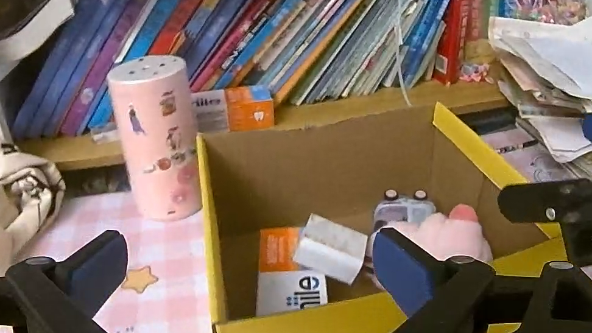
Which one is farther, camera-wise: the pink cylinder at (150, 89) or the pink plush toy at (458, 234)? the pink cylinder
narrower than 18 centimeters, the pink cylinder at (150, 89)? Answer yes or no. yes
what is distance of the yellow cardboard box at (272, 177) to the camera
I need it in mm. 431 millimeters
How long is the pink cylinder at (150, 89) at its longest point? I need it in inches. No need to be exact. 7 inches
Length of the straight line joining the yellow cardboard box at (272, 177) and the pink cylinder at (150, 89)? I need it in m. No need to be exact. 0.14 meters
